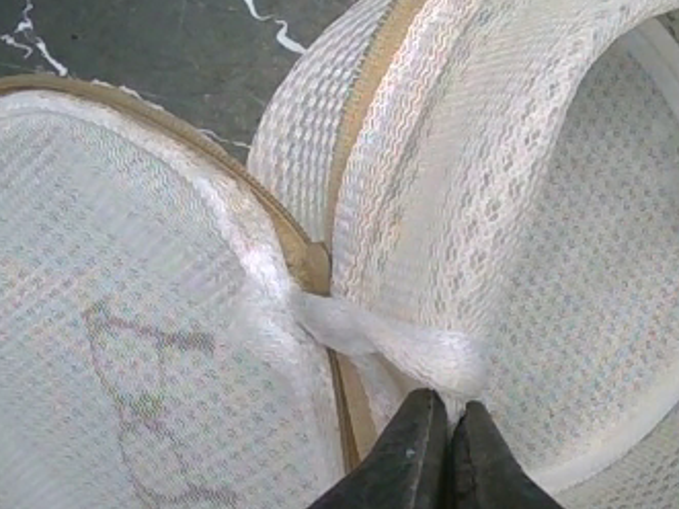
Question: Depth estimate for pixel (677, 306), please. In cm, please. Just the number.
Answer: 24.8

Question: Checking: how far is pixel (552, 292) from my camera right now in cm? Just the number.
Answer: 25.8

Question: Does pixel (442, 366) fall at a range of less than 34cm from the camera?
Answer: yes

Question: what is distance of pixel (249, 87) to the camera
In cm, please. Just the number.
Answer: 27.1

